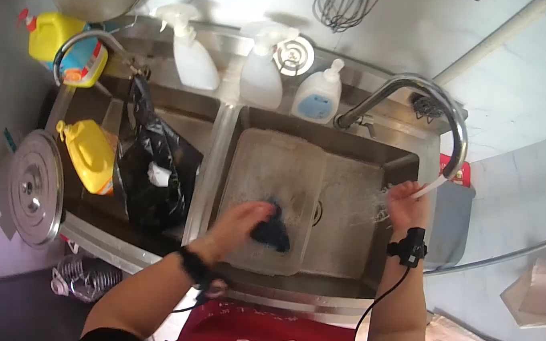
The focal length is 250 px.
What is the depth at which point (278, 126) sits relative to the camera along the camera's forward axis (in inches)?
29.04

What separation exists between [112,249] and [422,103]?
82.5 cm

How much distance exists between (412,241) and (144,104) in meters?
0.678

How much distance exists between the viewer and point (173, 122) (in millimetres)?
865

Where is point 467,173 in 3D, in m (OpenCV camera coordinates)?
(0.928, 0.034, 0.912)

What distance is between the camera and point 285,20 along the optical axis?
0.414 metres

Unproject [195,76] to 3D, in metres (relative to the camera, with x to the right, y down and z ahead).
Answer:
(-0.188, -0.220, 0.539)

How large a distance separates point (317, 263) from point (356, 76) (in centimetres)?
59.4

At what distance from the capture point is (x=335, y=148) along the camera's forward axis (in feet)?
2.535

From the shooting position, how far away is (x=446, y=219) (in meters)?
0.827

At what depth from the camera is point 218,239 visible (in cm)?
36.7

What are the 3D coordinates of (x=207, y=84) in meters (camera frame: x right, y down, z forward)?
(-0.167, -0.210, 0.575)

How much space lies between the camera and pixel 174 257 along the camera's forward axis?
0.342m

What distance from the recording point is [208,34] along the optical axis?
1.672 ft

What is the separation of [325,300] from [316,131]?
1.602 ft

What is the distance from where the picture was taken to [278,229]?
2.381 ft

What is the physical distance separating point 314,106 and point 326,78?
92 mm

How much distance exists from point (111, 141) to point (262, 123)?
18.48 inches
